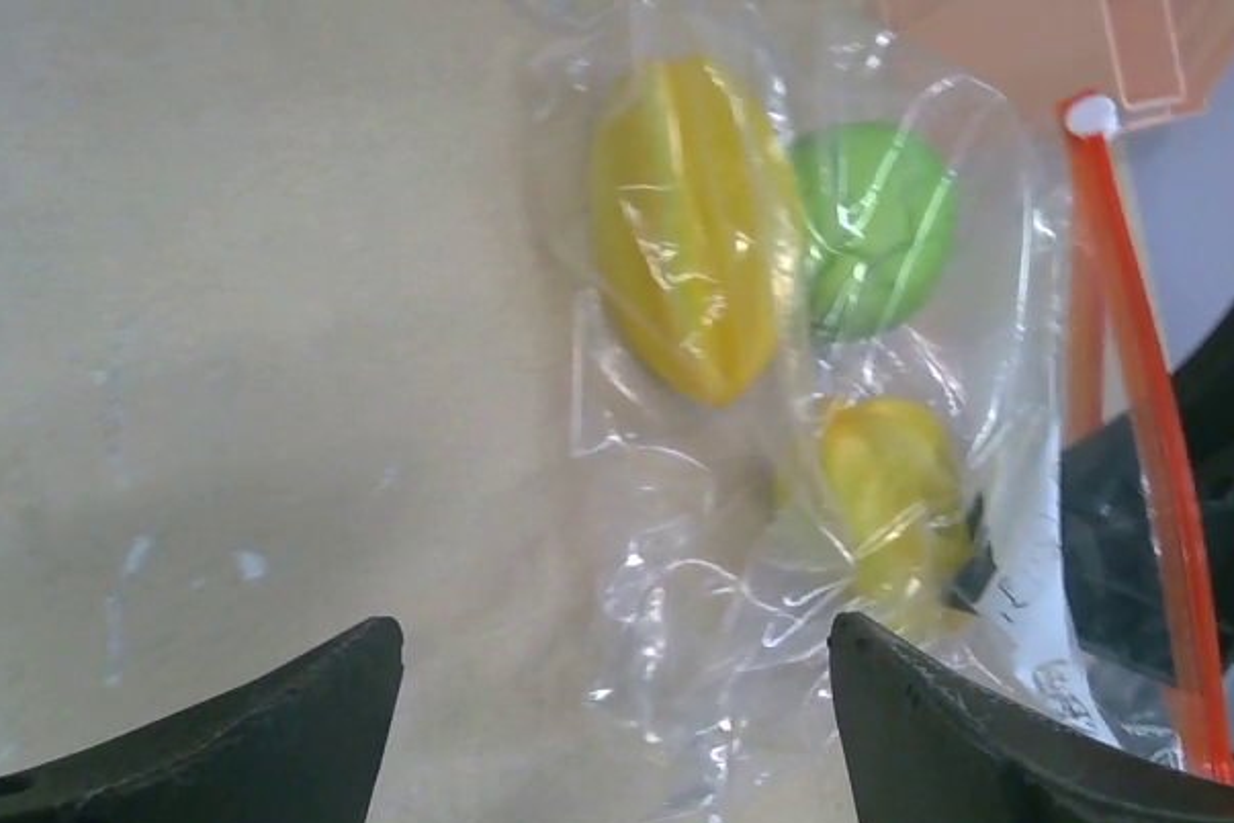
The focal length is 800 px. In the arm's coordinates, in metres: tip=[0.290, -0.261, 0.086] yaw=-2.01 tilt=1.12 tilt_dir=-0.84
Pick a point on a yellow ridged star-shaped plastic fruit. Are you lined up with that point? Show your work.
Yellow ridged star-shaped plastic fruit: pixel (688, 226)
Where the gripper would land if lowered vertically: (445, 626)
Gap right in the picture ≈ 0.046 m
Gap up in the picture ≈ 0.108 m
Picture right, in the arm's axes = (cos(yaw), sin(yaw)) = (cos(-2.01), sin(-2.01)) = (-0.425, -0.905)
Picture up, in the arm's axes = (-sin(yaw), cos(yaw)) = (0.905, -0.425)
Move = gap right × picture right + gap up × picture up = 0.046 × (-0.425, -0.905) + 0.108 × (0.905, -0.425) = (0.078, -0.088) m
Target = tip + move = (0.290, -0.261) + (0.078, -0.088) = (0.368, -0.349) m
Length of the move = √(0.078² + (-0.088)²) = 0.118 m
Lined up (within 0.02 m)? 0.118 ≥ 0.02, so no
